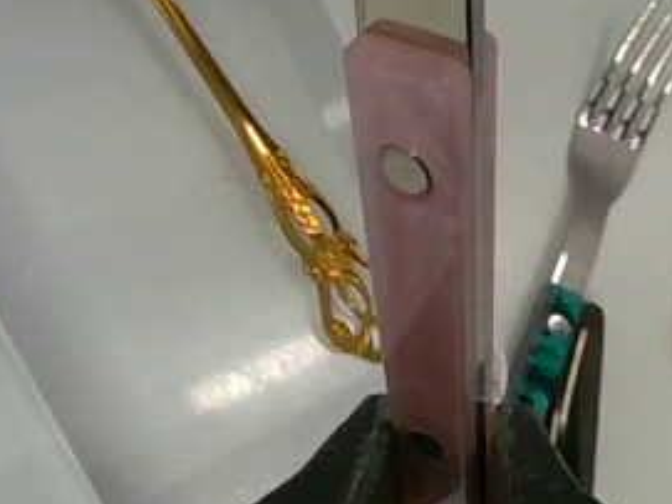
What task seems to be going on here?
The robot seems to be picking up or sorting cutlery.
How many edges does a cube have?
Twelve edges
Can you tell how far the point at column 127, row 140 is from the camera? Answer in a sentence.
The point at column 127, row 140 is at a depth of 26.0cm.
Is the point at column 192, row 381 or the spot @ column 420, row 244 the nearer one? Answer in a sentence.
Out of the point at column 192, row 381 and the spot @ column 420, row 244, closest to the camera is the spot @ column 420, row 244.
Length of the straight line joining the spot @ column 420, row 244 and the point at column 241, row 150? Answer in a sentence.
The distance from the spot @ column 420, row 244 to the point at column 241, row 150 is 17.7cm.
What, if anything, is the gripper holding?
It is holding a utensil by its pink handle, which has round metal rivets.
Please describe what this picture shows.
A gripper's dark fingers hold a pink-handled utensil over a white surface, with an ornate gold handle on the left and a silver fork with a green and black handle on the right.
